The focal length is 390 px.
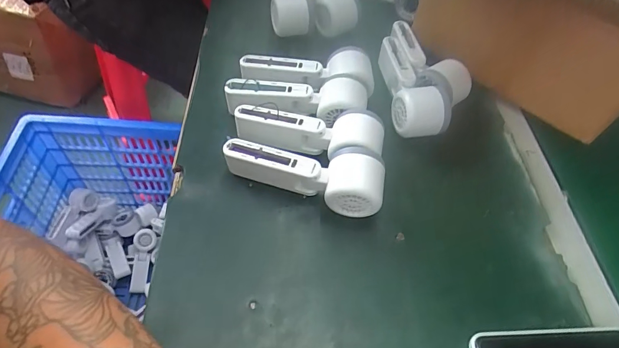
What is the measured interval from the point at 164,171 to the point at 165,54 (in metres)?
0.361

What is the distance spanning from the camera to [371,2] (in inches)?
23.92

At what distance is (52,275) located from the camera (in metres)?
0.282

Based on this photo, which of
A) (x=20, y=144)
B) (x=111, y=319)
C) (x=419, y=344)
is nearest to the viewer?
(x=111, y=319)

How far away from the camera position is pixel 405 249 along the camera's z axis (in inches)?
15.61

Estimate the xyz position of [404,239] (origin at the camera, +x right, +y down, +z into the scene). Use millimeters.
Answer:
(97, 67, 401)

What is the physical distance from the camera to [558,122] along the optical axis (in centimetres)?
48.2

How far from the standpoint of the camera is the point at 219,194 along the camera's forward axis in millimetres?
415

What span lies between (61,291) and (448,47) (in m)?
0.518

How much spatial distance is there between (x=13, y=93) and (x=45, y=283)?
1.491m

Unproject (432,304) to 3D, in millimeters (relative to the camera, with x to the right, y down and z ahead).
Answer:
(116, 123, 369)

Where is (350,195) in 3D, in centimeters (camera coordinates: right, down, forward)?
(3.9, 2.0, 37.2)

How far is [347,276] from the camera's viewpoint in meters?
0.381

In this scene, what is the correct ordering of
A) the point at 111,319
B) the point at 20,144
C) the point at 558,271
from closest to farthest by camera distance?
the point at 111,319
the point at 558,271
the point at 20,144

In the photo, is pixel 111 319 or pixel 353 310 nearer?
pixel 111 319

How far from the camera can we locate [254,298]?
0.354 metres

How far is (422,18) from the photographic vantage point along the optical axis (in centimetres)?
55.6

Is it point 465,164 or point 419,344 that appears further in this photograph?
point 465,164

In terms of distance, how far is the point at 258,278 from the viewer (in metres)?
0.365

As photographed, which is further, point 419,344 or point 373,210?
point 373,210

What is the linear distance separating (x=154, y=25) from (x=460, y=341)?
2.306 ft

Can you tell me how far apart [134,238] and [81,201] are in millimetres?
166

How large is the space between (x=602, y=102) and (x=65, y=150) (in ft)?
3.425
